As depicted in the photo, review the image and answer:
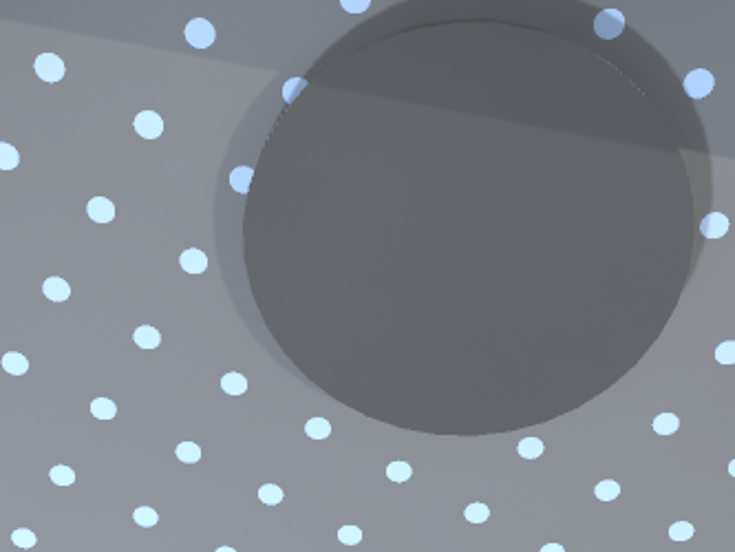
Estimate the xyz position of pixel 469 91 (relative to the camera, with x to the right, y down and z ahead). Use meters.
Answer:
(0.020, -0.036, 0.197)

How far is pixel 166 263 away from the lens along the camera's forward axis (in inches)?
8.64

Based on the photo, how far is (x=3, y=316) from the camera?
0.23 meters

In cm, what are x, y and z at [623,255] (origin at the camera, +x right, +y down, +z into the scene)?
(5.3, -0.4, 21.1)

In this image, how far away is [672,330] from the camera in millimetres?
223

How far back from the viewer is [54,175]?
211 millimetres

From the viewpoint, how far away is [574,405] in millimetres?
227

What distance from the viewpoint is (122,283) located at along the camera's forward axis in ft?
0.73

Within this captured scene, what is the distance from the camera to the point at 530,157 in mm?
202

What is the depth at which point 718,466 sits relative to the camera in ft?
0.78
